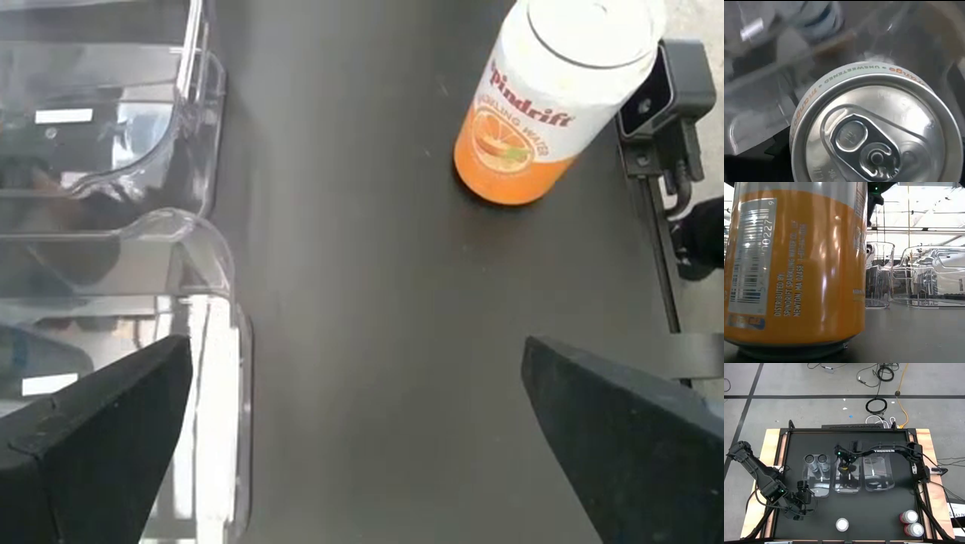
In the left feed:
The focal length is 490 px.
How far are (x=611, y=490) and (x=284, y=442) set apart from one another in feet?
0.69

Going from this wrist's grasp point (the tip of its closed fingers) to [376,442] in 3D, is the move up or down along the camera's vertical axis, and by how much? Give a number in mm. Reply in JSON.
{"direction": "down", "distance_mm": 74}

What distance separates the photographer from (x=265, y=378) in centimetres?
27.5

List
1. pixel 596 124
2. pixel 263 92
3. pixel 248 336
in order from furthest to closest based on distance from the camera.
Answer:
pixel 263 92
pixel 248 336
pixel 596 124

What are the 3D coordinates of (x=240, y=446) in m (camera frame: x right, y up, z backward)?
(-0.067, -0.096, -0.263)

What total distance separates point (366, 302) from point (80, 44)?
27.7cm

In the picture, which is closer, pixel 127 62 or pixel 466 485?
pixel 466 485

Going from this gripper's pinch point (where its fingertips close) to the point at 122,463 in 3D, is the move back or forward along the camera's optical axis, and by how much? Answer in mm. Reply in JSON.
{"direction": "back", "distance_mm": 34}

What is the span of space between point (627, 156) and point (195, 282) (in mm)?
284

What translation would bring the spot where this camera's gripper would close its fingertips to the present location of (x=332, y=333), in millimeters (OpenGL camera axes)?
(-18, -15, -175)

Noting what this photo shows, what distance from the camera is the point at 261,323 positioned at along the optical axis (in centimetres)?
28.4

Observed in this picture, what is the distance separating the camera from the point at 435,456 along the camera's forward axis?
10.57 inches

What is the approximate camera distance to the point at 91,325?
0.910ft

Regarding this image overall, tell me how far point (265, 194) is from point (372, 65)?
120 mm

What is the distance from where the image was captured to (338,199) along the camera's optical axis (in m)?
0.31

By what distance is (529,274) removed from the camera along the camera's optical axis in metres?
0.30

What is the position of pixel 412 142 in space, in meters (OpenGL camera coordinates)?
(0.032, 0.084, -0.324)

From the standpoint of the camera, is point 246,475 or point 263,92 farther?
point 263,92

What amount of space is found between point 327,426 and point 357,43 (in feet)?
0.85

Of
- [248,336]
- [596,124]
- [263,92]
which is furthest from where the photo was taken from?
[263,92]

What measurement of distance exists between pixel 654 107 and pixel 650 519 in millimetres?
299

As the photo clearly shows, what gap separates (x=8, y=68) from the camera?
32.7cm

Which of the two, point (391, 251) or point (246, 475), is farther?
point (391, 251)

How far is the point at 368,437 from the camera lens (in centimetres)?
26.9

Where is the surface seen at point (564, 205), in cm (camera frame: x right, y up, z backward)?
(12.5, 4.2, -31.6)

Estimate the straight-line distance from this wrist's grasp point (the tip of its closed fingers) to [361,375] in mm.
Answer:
174

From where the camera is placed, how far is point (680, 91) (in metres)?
0.29
